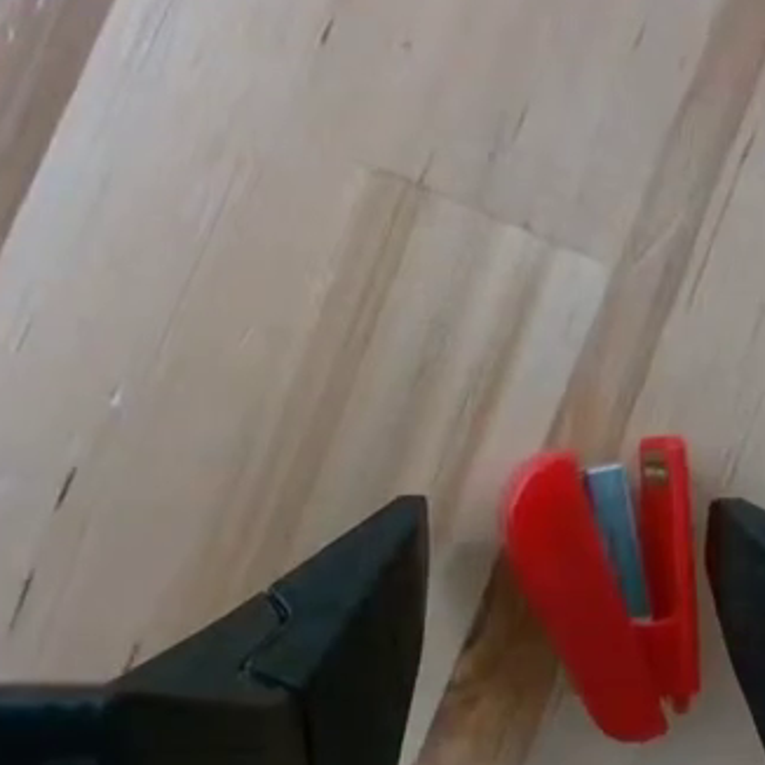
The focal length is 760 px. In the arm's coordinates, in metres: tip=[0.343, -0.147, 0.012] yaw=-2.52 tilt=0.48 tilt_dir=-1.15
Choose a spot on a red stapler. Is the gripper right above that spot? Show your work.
Red stapler: at (601, 562)
Going straight down, the gripper lands at: (566, 541)
Offset right in the picture ≈ 0.004 m
Offset up in the picture ≈ -0.003 m
Picture right, in the arm's axes = (cos(yaw), sin(yaw)) = (cos(-2.52), sin(-2.52)) = (-0.813, -0.582)
Picture up, in the arm's axes = (-sin(yaw), cos(yaw)) = (0.582, -0.813)
Move = offset right × picture right + offset up × picture up = 0.004 × (-0.813, -0.582) + (-0.003) × (0.582, -0.813) = (-0.005, 0.000) m
Goal = tip + move = (0.343, -0.147) + (-0.005, 0.000) = (0.338, -0.147) m
Distance to move = √((-0.005)² + 0.000²) = 0.005 m
Lined up (within 0.02 m)? 0.005 < 0.02, so yes
